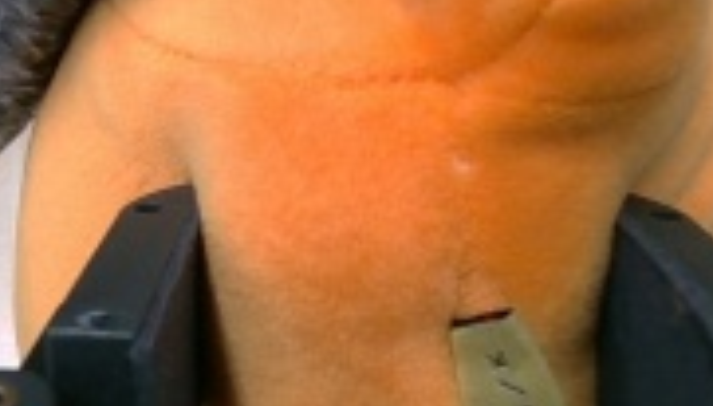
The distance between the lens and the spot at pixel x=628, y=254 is 84mm.
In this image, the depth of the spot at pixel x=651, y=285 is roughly 80mm.
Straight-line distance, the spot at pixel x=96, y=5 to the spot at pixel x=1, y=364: 112mm.
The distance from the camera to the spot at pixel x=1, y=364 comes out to 189mm.
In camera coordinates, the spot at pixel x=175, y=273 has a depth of 75mm.
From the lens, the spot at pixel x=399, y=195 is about 91mm away.
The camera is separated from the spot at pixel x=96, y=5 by 108mm.
